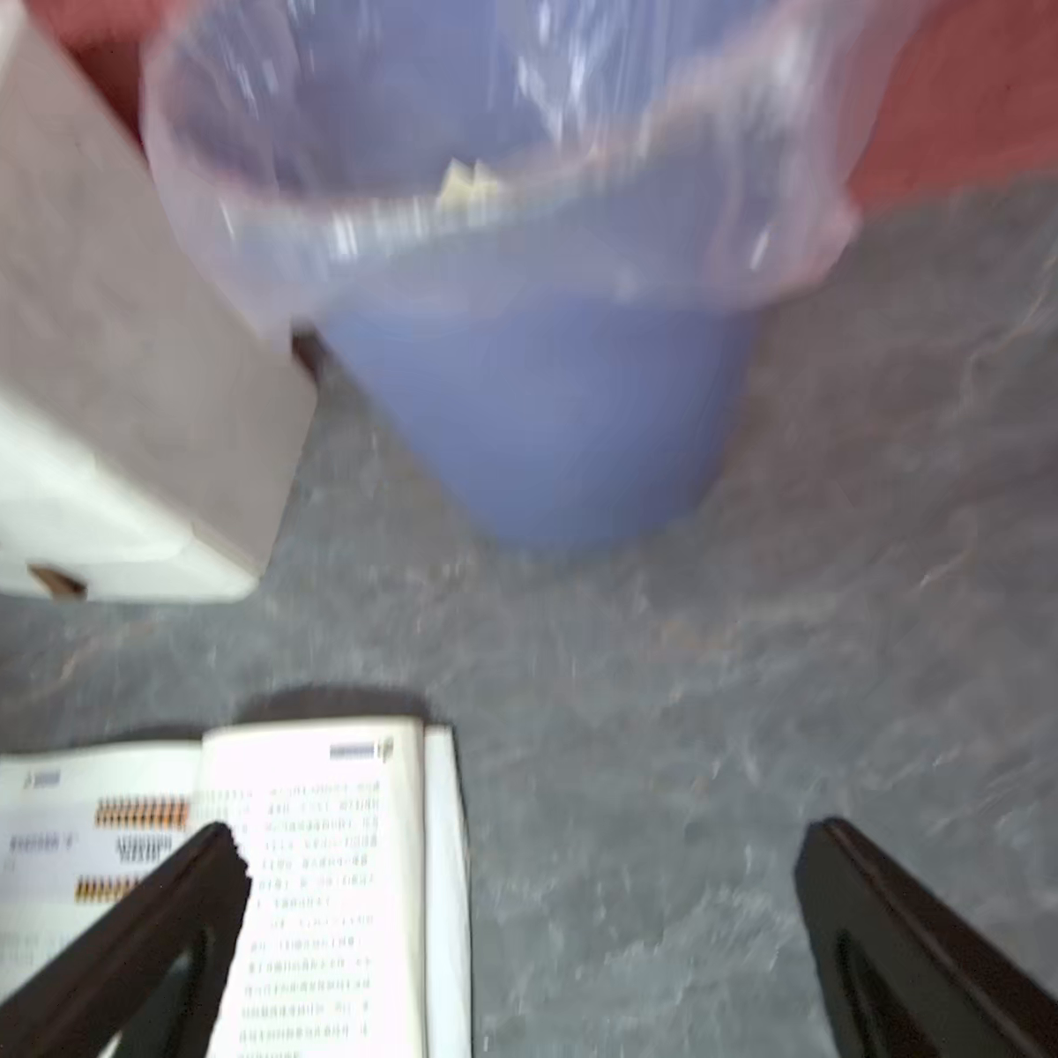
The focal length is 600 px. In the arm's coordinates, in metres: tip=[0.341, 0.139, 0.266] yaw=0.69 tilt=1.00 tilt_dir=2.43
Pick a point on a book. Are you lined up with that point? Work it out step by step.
Book: pixel (321, 869)
Spot straight below the gripper: (642, 875)
Error right in the image ≈ -0.172 m
Error up in the image ≈ 0.001 m
Image right, in the arm's axes = (cos(yaw), sin(yaw)) = (cos(0.69), sin(0.69)) = (0.771, 0.637)
Image up, in the arm's axes = (-sin(yaw), cos(yaw)) = (-0.637, 0.771)
Move = error right * image right + error up * image up = -0.172 * (0.771, 0.637) + 0.001 * (-0.637, 0.771) = (-0.133, -0.109) m
New position = tip + move = (0.341, 0.139) + (-0.133, -0.109) = (0.208, 0.030) m
Distance to move = sqrt((-0.133)^2 + (-0.109)^2) = 0.172 m
Lined up (within 0.02 m)? 0.172 >= 0.02, so no
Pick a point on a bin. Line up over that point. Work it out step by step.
Bin: pixel (549, 393)
Spot straight below the gripper: (642, 875)
Error right in the image ≈ -0.005 m
Error up in the image ≈ 0.144 m
Image right, in the arm's axes = (cos(yaw), sin(yaw)) = (cos(0.69), sin(0.69)) = (0.771, 0.637)
Image up, in the arm's axes = (-sin(yaw), cos(yaw)) = (-0.637, 0.771)
Move = error right * image right + error up * image up = -0.005 * (0.771, 0.637) + 0.144 * (-0.637, 0.771) = (-0.096, 0.108) m
New position = tip + move = (0.341, 0.139) + (-0.096, 0.108) = (0.245, 0.247) m
Distance to move = sqrt((-0.096)^2 + 0.108^2) = 0.144 m
Lined up before the move (within 0.02 m)? 0.144 >= 0.02, so no
